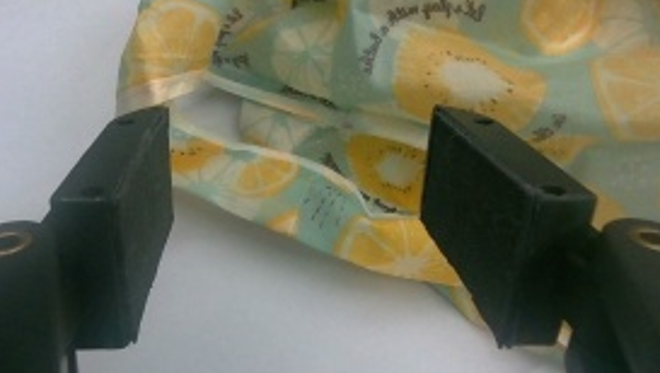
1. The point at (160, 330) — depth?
179mm, roughly.
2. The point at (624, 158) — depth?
187mm, roughly.
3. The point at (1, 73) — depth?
214mm, roughly.
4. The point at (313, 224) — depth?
187mm, roughly.
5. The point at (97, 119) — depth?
215mm, roughly.
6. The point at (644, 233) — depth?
79mm, roughly.
